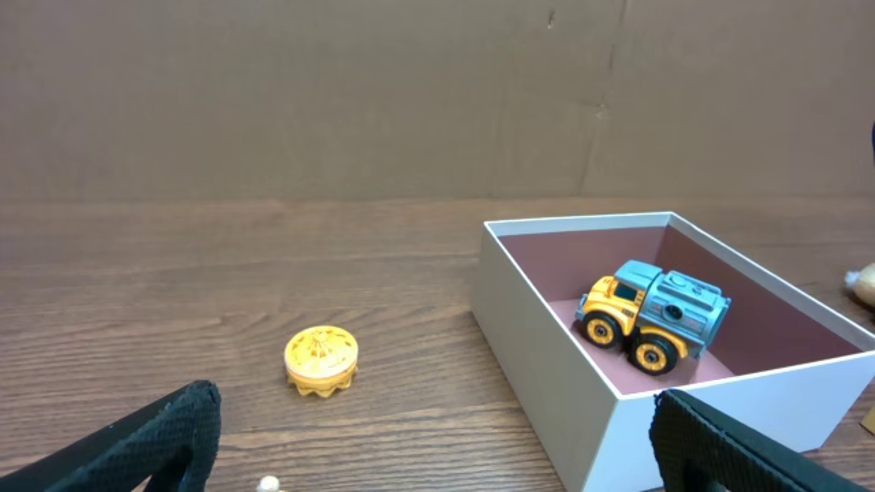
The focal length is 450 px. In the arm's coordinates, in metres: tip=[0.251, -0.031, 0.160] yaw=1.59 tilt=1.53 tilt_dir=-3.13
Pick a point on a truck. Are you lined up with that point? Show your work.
Truck: pixel (651, 312)
Spot straight below the gripper: below the image
Error right in the image ≈ 0.177 m
Error up in the image ≈ 0.211 m
Image right, in the arm's axes = (cos(yaw), sin(yaw)) = (cos(1.59), sin(1.59)) = (-0.019, 1.000)
Image up, in the arm's axes = (-sin(yaw), cos(yaw)) = (-1.000, -0.019)
Move = error right × image right + error up × image up = 0.177 × (-0.019, 1.000) + 0.211 × (-1.000, -0.019) = (-0.214, 0.173) m
New position = tip + move = (0.251, -0.031) + (-0.214, 0.173) = (0.037, 0.142) m
Distance to move = √((-0.214)² + 0.173²) = 0.275 m
Lined up (within 0.02 m)? 0.275 ≥ 0.02, so no
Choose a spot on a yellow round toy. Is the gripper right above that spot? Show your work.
Yellow round toy: pixel (323, 347)
Spot straight below the gripper: below the image
Error right in the image ≈ -0.070 m
Error up in the image ≈ 0.176 m
Image right, in the arm's axes = (cos(yaw), sin(yaw)) = (cos(1.59), sin(1.59)) = (-0.019, 1.000)
Image up, in the arm's axes = (-sin(yaw), cos(yaw)) = (-1.000, -0.019)
Move = error right × image right + error up × image up = -0.070 × (-0.019, 1.000) + 0.176 × (-1.000, -0.019) = (-0.175, -0.073) m
New position = tip + move = (0.251, -0.031) + (-0.175, -0.073) = (0.076, -0.104) m
Distance to move = √((-0.175)² + (-0.073)²) = 0.190 m
Lined up (within 0.02 m)? 0.190 ≥ 0.02, so no
